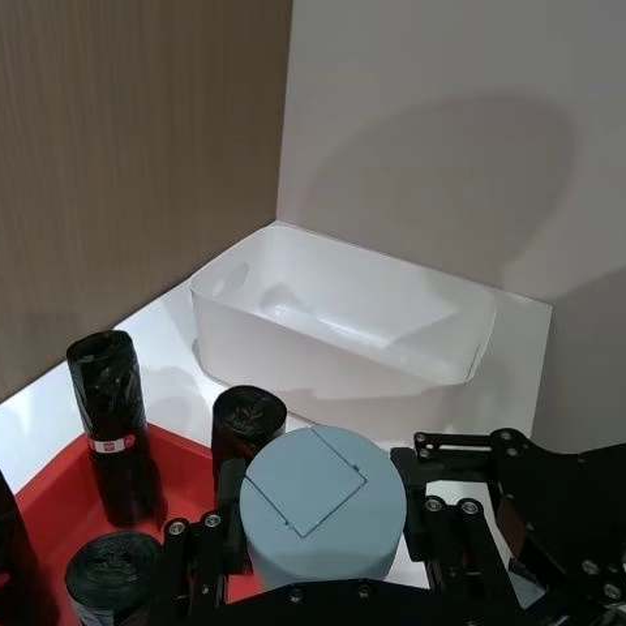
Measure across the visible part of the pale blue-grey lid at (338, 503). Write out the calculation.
Real size ≈ 5.3 cm
Opposite edges: (241, 512), (404, 497)
Apparent size = √((404 − 241)² + (512 − 497)²) = 164 px
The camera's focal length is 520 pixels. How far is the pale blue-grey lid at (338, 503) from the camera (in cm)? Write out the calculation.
Distance = focal length × real size / apparent size = 520 × 5.3 / 164 = 16.8 cm
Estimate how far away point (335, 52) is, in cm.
73.4
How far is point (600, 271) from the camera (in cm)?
69.4
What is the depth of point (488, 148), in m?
0.69
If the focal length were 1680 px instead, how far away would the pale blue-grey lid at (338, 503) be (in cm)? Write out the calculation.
Distance = focal length × real size / apparent size = 1680 × 5.3 / 164 = 54.3 cm
